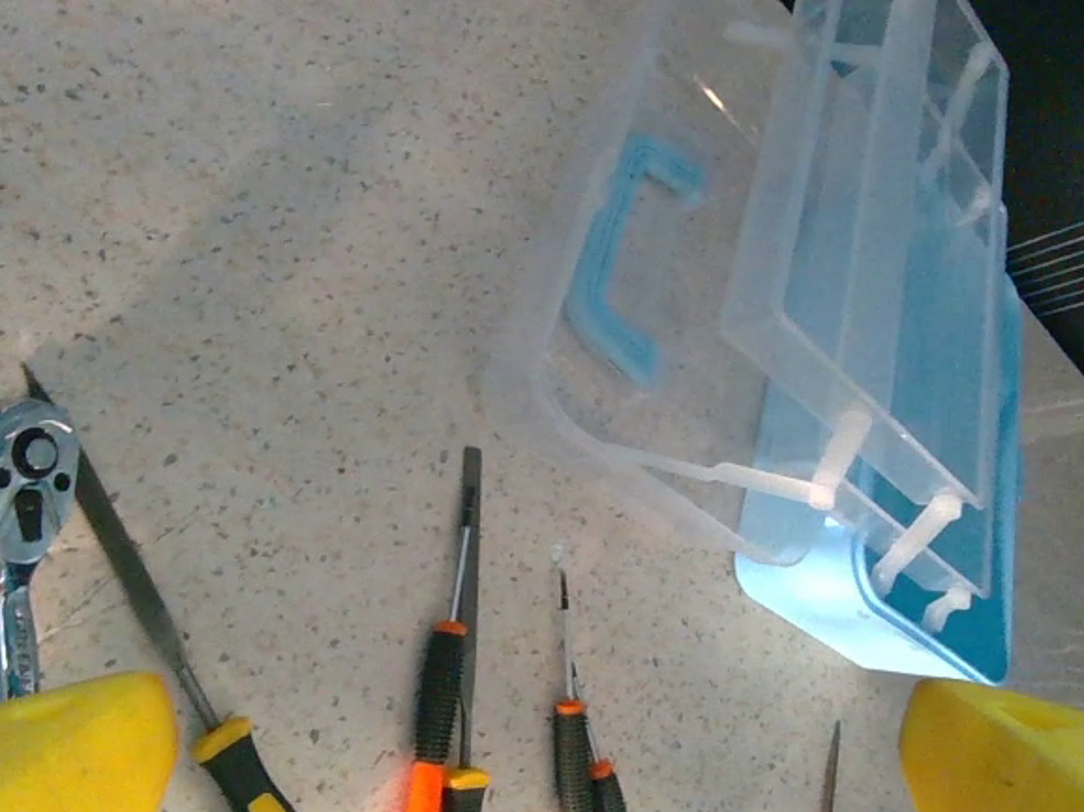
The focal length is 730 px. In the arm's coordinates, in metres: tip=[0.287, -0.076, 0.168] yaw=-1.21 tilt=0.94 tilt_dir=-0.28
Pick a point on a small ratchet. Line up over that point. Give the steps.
Small ratchet: at (17, 492)
Going straight down, the gripper lands at: (201, 658)
Offset right in the picture ~ -0.053 m
Offset up in the picture ~ 0.041 m
Picture right, in the arm's axes = (cos(yaw), sin(yaw)) = (cos(-1.21), sin(-1.21)) = (0.353, -0.936)
Picture up, in the arm's axes = (-sin(yaw), cos(yaw)) = (0.936, 0.353)
Move = offset right * picture right + offset up * picture up = -0.053 * (0.353, -0.936) + 0.041 * (0.936, 0.353) = (0.020, 0.064) m
Goal = tip + move = (0.287, -0.076) + (0.020, 0.064) = (0.307, -0.012) m
Distance to move = sqrt(0.020**2 + 0.064**2) = 0.067 m
Lined up before moving (within 0.02 m)? 0.067 >= 0.02, so no
